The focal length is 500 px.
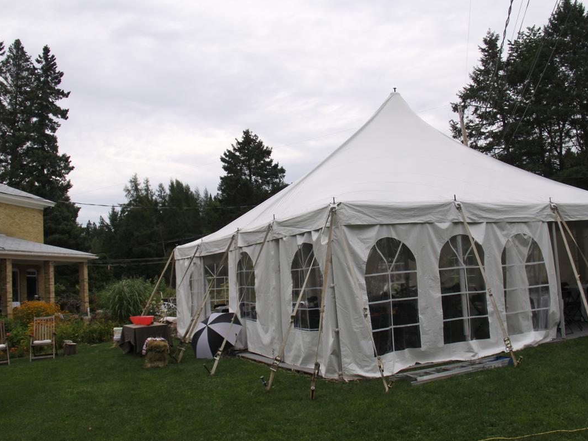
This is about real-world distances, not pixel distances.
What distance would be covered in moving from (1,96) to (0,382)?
1174 inches

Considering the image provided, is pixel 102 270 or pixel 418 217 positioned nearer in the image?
pixel 418 217

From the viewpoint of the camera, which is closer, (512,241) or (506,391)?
(506,391)

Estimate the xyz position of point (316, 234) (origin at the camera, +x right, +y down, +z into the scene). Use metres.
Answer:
(0.31, 0.20, 6.86)

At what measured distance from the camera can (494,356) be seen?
6.96 m

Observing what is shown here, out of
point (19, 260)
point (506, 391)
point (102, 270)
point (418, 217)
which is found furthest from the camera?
point (102, 270)

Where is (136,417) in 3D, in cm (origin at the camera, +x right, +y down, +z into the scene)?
(-178, 223, 557)

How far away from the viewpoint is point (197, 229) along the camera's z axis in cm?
4367

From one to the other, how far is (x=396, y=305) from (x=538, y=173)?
21.9 meters

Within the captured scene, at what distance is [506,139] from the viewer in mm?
26585

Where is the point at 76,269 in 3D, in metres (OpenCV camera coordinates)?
(-13.85, 3.10, 31.46)

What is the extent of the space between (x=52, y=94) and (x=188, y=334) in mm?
29579

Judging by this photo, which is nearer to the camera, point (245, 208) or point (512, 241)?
point (512, 241)

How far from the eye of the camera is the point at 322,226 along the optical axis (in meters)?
6.64

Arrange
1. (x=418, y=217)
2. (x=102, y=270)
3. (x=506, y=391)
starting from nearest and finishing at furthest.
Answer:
1. (x=506, y=391)
2. (x=418, y=217)
3. (x=102, y=270)

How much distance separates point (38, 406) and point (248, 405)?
9.61 feet

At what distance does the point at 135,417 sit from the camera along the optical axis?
220 inches

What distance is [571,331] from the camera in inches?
337

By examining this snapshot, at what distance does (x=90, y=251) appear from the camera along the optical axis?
3696cm

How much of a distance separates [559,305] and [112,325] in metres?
11.5

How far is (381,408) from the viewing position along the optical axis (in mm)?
5073

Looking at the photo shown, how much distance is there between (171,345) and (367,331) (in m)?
4.99

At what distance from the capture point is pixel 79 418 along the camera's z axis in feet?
18.8
